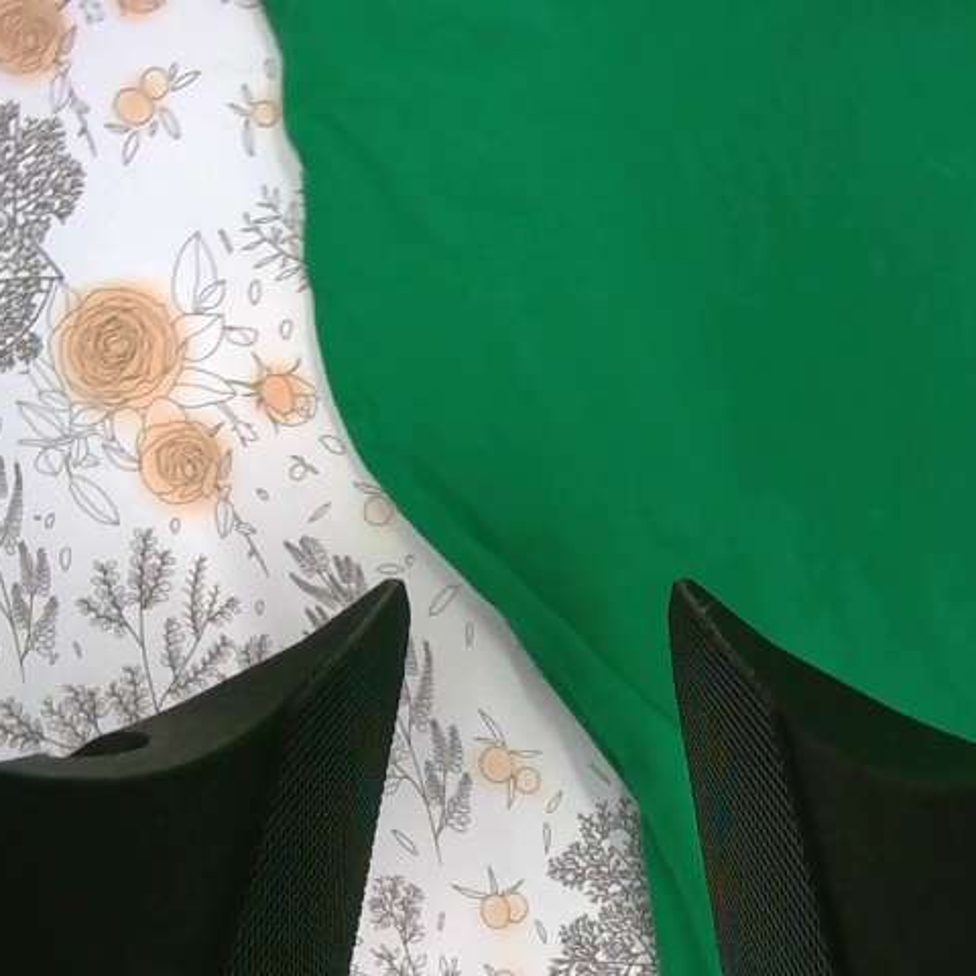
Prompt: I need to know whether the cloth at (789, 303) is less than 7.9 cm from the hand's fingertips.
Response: No

